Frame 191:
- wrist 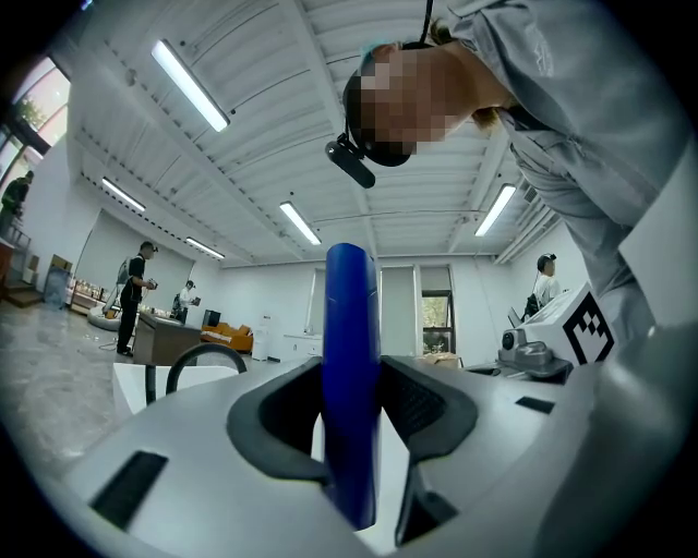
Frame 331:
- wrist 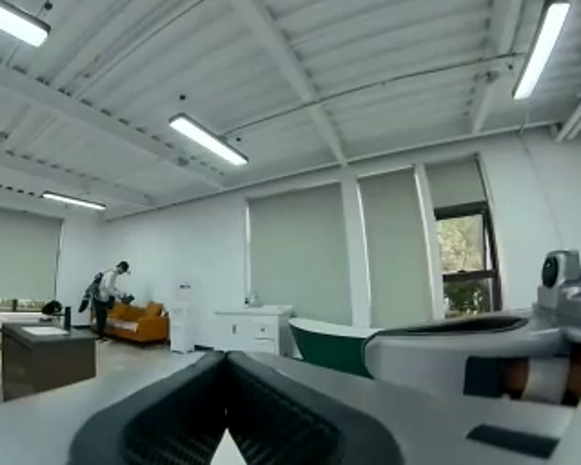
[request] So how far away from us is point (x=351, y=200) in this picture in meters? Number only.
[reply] 3.85
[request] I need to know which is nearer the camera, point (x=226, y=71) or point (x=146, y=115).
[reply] point (x=226, y=71)
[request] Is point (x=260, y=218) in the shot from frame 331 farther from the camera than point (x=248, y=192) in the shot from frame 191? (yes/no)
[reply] Yes.
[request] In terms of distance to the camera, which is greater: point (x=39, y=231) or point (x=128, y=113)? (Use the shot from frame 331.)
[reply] point (x=39, y=231)
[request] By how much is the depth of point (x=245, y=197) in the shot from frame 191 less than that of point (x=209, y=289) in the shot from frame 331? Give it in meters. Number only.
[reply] 1.94
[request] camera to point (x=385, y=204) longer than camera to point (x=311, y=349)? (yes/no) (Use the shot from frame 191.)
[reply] No.
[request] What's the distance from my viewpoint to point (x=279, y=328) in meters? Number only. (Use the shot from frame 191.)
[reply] 3.88
